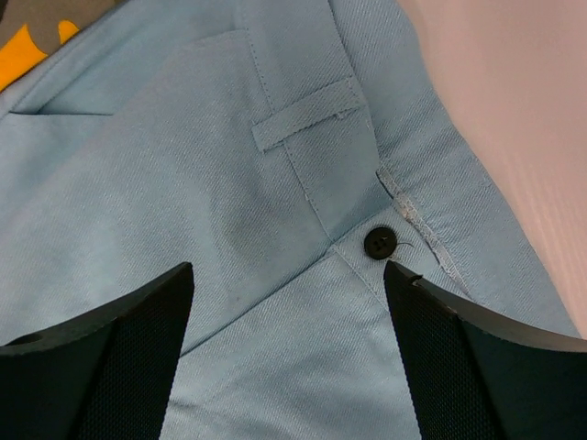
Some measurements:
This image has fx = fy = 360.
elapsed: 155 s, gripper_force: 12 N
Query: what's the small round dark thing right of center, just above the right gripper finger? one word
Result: Button
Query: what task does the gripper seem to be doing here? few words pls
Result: Handling a garment
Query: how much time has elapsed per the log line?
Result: 155 s have elapsed.
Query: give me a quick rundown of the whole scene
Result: A light blue garment with stitched seams, a small fabric tab and a dark button fills most of the view. Two black gripper fingers reach in from the bottom corners. There's a pale pinkish surface at the upper right and a brown and orange patterned patch at the top left.
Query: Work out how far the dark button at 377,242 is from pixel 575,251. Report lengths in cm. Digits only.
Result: 10.8
